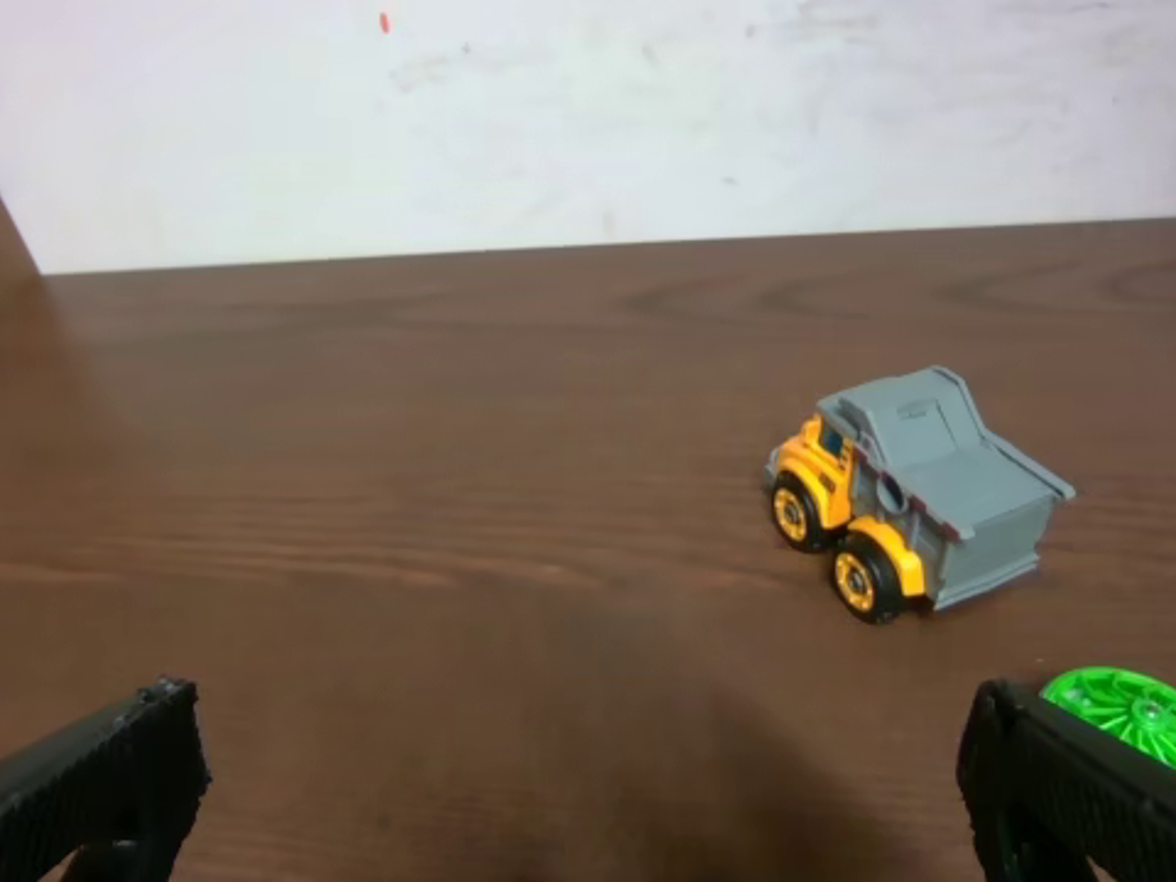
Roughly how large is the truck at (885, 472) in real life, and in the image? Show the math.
Actual size ≈ 9.0 cm
Opposite edges: (817, 404), (999, 586)
Size in pixels = sqrt((999 - 817)^2 + (586 - 404)^2) = 257 px
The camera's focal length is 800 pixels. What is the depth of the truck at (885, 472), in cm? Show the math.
Distance from the camera = focal length * actual size / size in pixels = 800 * 9.0 / 257 = 28.0 cm
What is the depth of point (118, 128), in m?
0.60
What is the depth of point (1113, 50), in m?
0.49
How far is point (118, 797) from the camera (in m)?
0.08
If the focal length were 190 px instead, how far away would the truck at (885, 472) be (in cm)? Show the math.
Distance from the camera = focal length * actual size / size in pixels = 190 * 9.0 / 257 = 6.7 cm
